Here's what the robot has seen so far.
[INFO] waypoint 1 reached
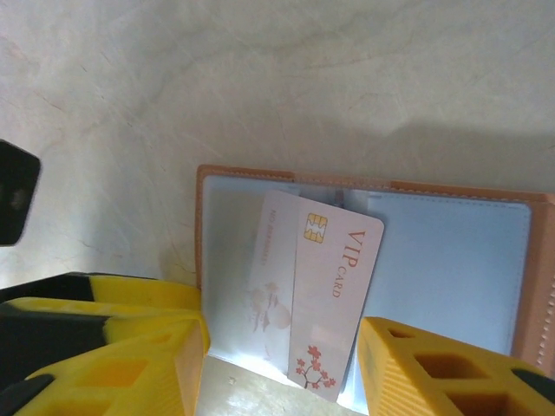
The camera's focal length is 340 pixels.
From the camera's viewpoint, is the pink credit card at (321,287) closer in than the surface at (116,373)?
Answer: No
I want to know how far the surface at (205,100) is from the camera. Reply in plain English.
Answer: The distance between the lens and the surface at (205,100) is 18.0cm.
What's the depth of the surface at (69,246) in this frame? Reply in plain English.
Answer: Relative to the camera, the surface at (69,246) sits at a depth of 25.9cm.
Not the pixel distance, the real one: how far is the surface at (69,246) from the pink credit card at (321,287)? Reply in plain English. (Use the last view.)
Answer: The actual distance between the surface at (69,246) and the pink credit card at (321,287) is close to 21.0cm.
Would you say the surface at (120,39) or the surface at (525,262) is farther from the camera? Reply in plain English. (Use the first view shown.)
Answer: Between the surface at (120,39) and the surface at (525,262), the object deeper in the scene is the surface at (120,39).
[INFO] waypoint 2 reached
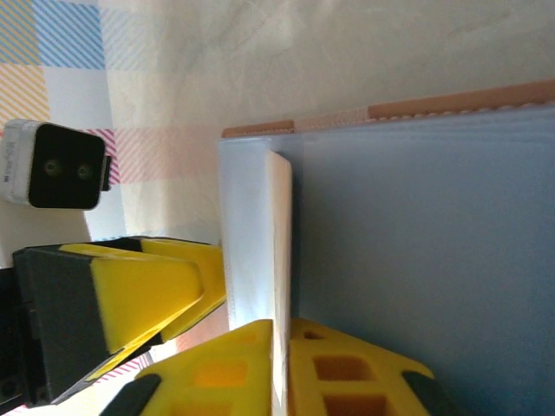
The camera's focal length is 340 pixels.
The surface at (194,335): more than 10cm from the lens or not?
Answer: Yes
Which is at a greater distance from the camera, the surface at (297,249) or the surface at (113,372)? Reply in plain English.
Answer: Given the surface at (297,249) and the surface at (113,372), the farther one from the lens is the surface at (113,372).
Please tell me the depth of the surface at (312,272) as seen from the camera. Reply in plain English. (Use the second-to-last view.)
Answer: The depth at the surface at (312,272) is 14.7cm.
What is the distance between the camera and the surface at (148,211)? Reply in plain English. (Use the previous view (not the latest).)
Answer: By my estimate, the surface at (148,211) is 21.1cm from the camera.
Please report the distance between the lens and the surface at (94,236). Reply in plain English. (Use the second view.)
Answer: The depth of the surface at (94,236) is 53.7cm.
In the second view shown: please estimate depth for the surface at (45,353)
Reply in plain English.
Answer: The z-distance from the camera to the surface at (45,353) is 12.7cm.
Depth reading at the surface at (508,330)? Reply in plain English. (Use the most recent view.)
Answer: Looking through the camera, the surface at (508,330) is about 6.1cm away.
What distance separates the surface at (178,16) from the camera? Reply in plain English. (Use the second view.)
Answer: Seen from the camera, the surface at (178,16) lies at a depth of 20.1cm.
